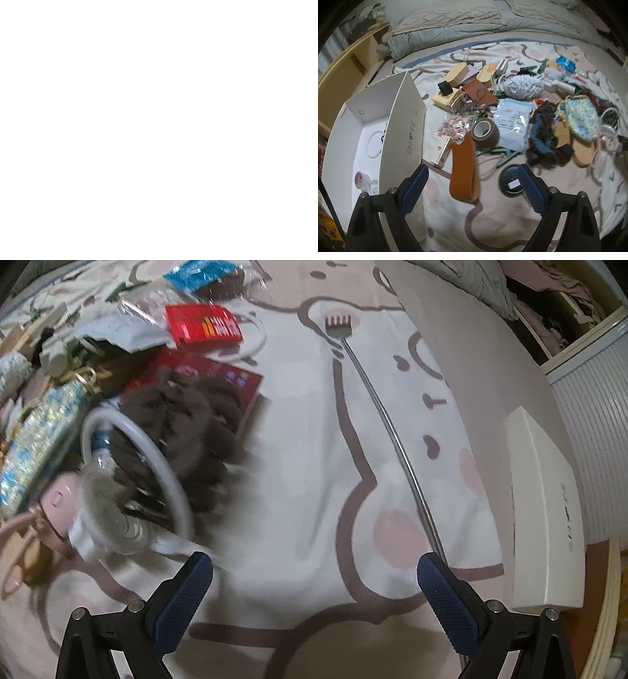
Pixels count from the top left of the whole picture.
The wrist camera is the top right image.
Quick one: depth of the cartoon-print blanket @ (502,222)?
14.0 centimeters.
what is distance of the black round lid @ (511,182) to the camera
15.7 centimeters.
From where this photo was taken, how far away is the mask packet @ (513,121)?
19.1 centimeters.
